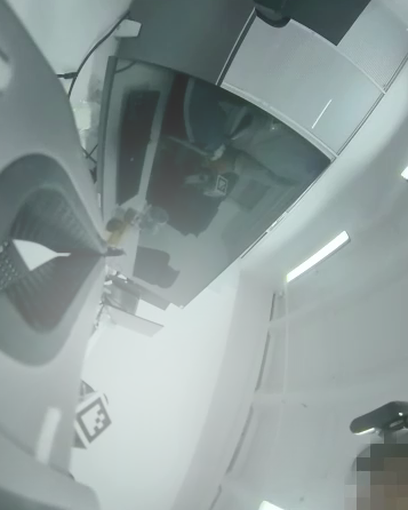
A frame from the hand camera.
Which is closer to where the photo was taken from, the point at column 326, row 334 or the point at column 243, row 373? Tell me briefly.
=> Looks like the point at column 326, row 334.
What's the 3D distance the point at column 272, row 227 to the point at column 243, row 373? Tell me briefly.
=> ~280 cm
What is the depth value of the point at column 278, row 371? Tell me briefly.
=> Approximately 281 cm.
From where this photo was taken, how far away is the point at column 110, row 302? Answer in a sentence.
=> I'd estimate 121 cm.
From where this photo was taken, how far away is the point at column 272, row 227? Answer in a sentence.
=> The depth is 318 cm.
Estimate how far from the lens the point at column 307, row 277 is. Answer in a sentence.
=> I'd say 327 cm.
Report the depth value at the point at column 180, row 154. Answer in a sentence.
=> I'd estimate 25 cm.
